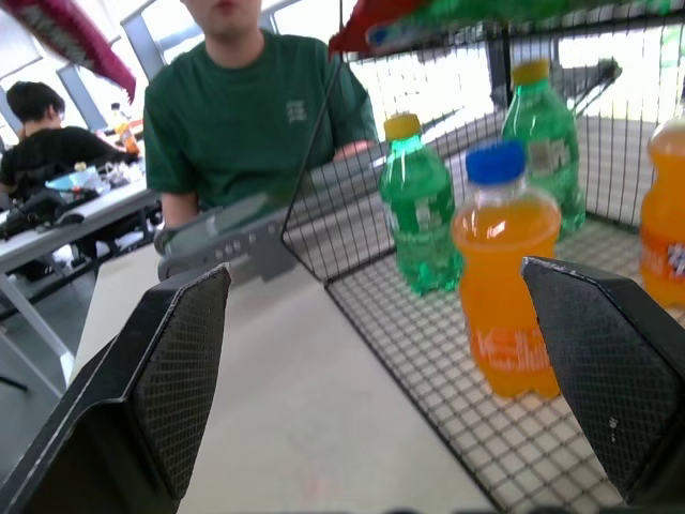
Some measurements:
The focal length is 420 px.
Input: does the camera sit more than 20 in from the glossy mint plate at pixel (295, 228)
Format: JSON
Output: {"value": null}
